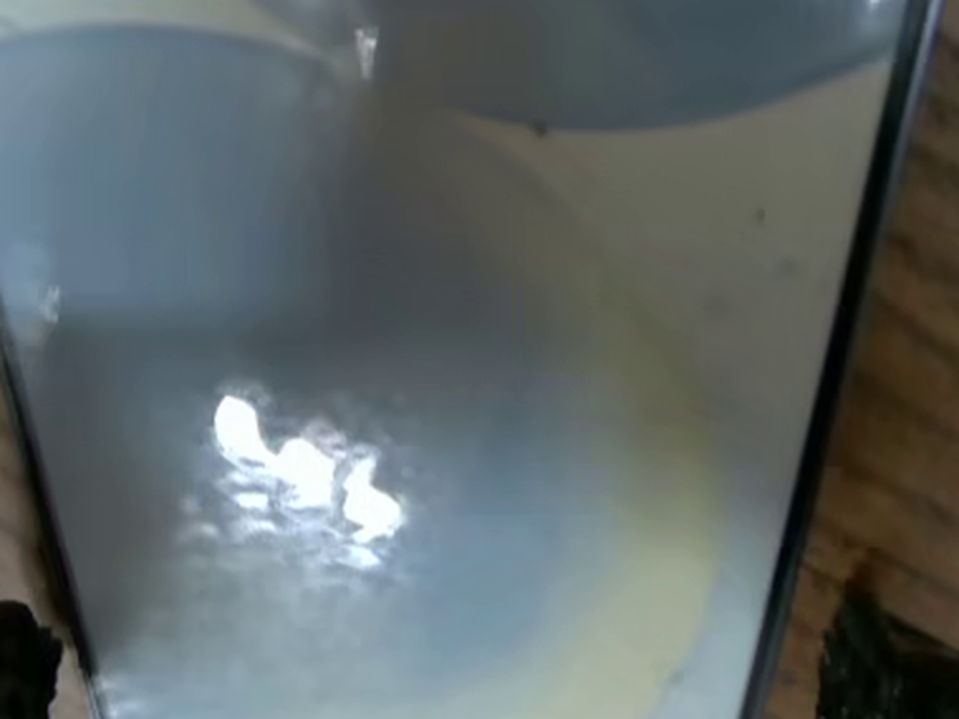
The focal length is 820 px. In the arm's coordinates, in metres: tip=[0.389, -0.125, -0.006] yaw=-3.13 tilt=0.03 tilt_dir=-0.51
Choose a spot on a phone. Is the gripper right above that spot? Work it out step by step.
Phone: at (422, 167)
Going straight down, the gripper lands at: (436, 635)
Gap right in the picture ≈ -0.001 m
Gap up in the picture ≈ 0.055 m
Picture right, in the arm's axes = (cos(yaw), sin(yaw)) = (cos(-3.13), sin(-3.13)) = (-1.000, -0.012)
Picture up, in the arm's axes = (-sin(yaw), cos(yaw)) = (0.012, -1.000)
Move = gap right * picture right + gap up * picture up = -0.001 * (-1.000, -0.012) + 0.055 * (0.012, -1.000) = (0.002, -0.055) m
New position = tip + move = (0.389, -0.125) + (0.002, -0.055) = (0.391, -0.180) m
Length of the move = sqrt(0.002^2 + (-0.055)^2) = 0.055 m
Lined up (within 0.02 m)? 0.055 >= 0.02, so no
